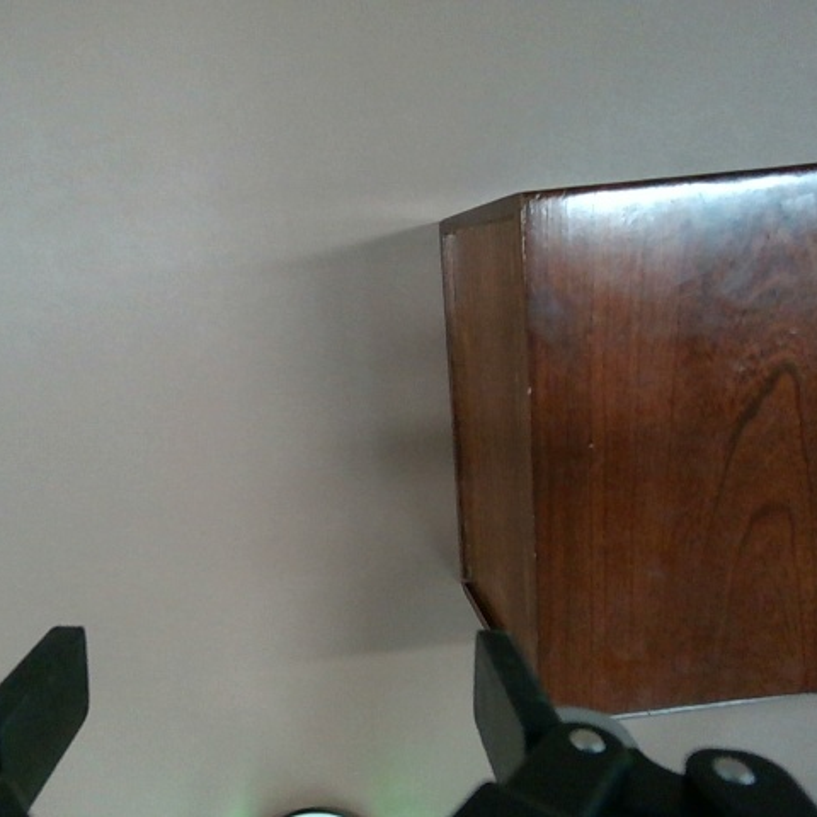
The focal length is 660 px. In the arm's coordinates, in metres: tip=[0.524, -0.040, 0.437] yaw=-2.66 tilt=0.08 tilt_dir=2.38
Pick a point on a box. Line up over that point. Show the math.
Box: pixel (674, 443)
Spot straight below the gripper: (297, 403)
Error right in the picture ≈ 0.234 m
Error up in the picture ≈ 0.002 m
Picture right, in the arm's axes = (cos(yaw), sin(yaw)) = (cos(-2.66), sin(-2.66)) = (-0.886, -0.463)
Picture up, in the arm's axes = (-sin(yaw), cos(yaw)) = (0.463, -0.886)
Move = error right × picture right + error up × picture up = 0.234 × (-0.886, -0.463) + 0.002 × (0.463, -0.886) = (-0.206, -0.110) m
Target = tip + move = (0.524, -0.040) + (-0.206, -0.110) = (0.318, -0.150) m
Length of the move = √((-0.206)² + (-0.110)²) = 0.234 m
Lined up before the move (within 0.02 m)? 0.234 ≥ 0.02, so no
